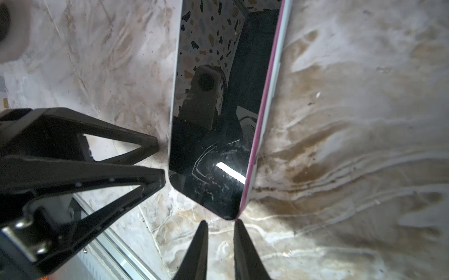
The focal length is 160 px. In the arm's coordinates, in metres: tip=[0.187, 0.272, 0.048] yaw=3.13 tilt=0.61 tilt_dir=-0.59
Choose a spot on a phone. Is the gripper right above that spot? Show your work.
Phone: pixel (231, 33)
Spot straight below the gripper: (232, 212)
Error right in the image: about -0.005 m
Error up in the image: about 0.112 m
Image right, in the arm's axes = (cos(yaw), sin(yaw)) = (cos(3.13), sin(3.13)) = (-1.000, 0.012)
Image up, in the arm's axes = (-sin(yaw), cos(yaw)) = (-0.012, -1.000)
Move = error right * image right + error up * image up = -0.005 * (-1.000, 0.012) + 0.112 * (-0.012, -1.000) = (0.004, -0.112) m
New position = tip + move = (0.187, 0.272) + (0.004, -0.112) = (0.191, 0.160) m
Distance to move = sqrt(0.004^2 + (-0.112)^2) = 0.112 m
Lined up (within 0.02 m)? 0.112 >= 0.02, so no
